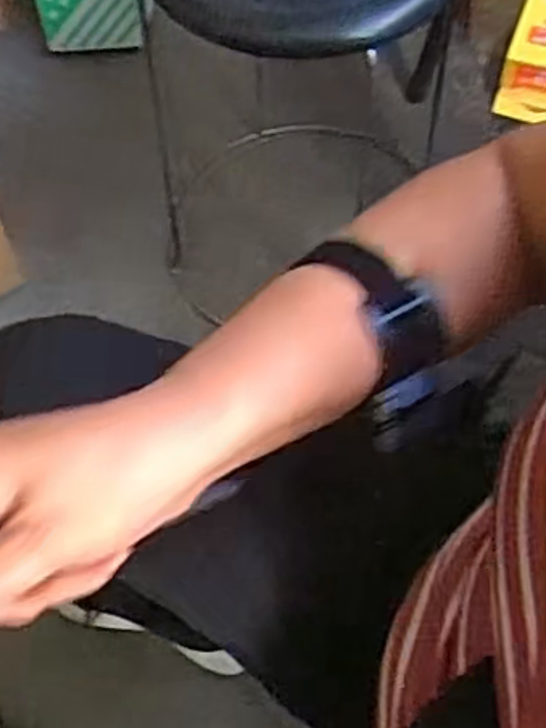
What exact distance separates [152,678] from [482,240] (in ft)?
1.95

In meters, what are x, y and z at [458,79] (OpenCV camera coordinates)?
(0.244, -0.375, 1.186)

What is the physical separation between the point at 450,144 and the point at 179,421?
1005 mm

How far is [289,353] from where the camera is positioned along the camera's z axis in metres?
0.35

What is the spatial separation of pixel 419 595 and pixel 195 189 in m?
0.74

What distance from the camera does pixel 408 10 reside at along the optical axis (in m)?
0.70

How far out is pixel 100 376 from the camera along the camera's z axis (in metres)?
0.58

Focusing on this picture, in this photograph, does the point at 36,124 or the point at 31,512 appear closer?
the point at 31,512

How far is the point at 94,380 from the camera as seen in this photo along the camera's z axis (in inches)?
22.70

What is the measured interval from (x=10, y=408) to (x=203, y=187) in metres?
0.62

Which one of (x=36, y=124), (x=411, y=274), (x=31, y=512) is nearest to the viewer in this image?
(x=31, y=512)

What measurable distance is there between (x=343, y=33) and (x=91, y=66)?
681 millimetres

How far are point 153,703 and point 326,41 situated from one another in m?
0.59

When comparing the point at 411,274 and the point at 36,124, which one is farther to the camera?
the point at 36,124

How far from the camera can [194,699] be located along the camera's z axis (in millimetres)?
830

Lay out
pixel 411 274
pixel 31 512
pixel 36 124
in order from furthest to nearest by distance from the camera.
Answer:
pixel 36 124
pixel 411 274
pixel 31 512

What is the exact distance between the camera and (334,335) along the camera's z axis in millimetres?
356

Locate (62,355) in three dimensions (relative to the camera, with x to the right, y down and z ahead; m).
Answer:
(-0.132, -0.006, 0.568)

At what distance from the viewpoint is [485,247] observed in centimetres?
37.7

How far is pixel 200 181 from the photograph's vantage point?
112.9 centimetres

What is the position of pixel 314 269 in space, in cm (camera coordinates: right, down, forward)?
(1.7, -3.8, 36.7)

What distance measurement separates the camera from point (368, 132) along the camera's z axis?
1208 mm
